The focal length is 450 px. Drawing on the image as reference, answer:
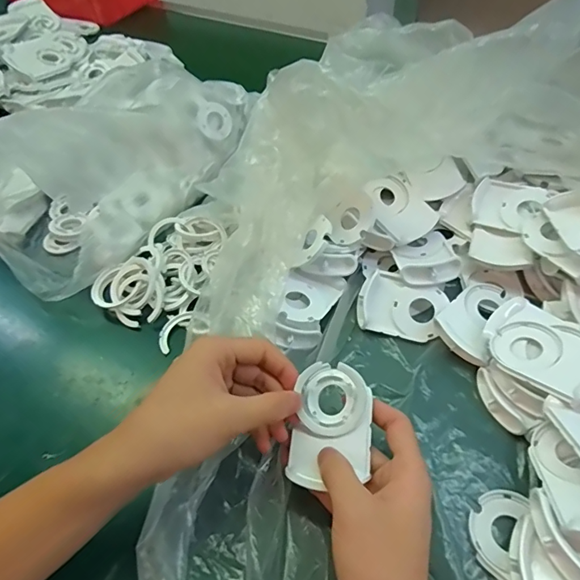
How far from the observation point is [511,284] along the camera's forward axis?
44.3 cm

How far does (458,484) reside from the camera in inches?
13.37

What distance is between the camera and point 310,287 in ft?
1.44

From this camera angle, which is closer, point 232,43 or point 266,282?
point 266,282

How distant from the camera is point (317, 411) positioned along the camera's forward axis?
0.33 meters

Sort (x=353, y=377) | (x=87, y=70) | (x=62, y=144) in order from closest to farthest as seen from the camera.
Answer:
(x=353, y=377), (x=62, y=144), (x=87, y=70)

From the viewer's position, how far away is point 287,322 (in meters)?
0.40

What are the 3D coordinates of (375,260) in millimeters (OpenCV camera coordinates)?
(90, -31, 469)

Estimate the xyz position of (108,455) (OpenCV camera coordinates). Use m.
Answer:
(-0.104, 0.095, 0.273)

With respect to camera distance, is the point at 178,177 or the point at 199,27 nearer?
the point at 178,177

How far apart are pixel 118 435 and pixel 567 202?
422 millimetres

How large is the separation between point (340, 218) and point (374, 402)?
204mm

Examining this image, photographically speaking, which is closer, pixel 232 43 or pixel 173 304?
pixel 173 304

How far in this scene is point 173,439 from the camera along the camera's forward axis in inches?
10.95

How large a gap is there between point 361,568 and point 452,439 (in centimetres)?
14.3

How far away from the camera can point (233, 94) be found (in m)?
0.57

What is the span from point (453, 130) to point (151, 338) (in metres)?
0.35

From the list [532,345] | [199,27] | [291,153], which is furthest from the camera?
[199,27]

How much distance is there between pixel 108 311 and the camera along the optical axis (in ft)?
1.51

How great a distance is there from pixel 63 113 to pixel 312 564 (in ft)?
1.50

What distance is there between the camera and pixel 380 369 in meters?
0.40

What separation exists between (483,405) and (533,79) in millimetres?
296

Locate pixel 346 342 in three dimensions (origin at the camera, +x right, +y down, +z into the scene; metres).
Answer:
(0.053, 0.048, 0.419)
